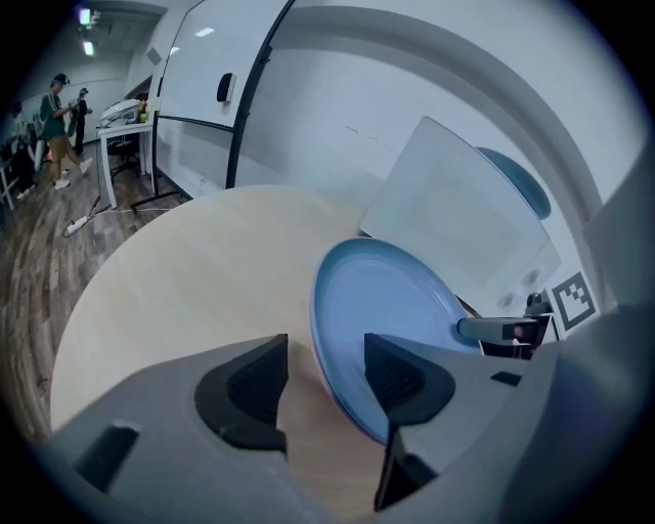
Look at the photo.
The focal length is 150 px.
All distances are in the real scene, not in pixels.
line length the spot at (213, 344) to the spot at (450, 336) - 0.247 metres
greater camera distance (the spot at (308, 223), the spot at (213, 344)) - The spot at (308, 223)
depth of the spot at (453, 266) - 0.256 metres
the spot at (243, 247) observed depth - 0.176 metres
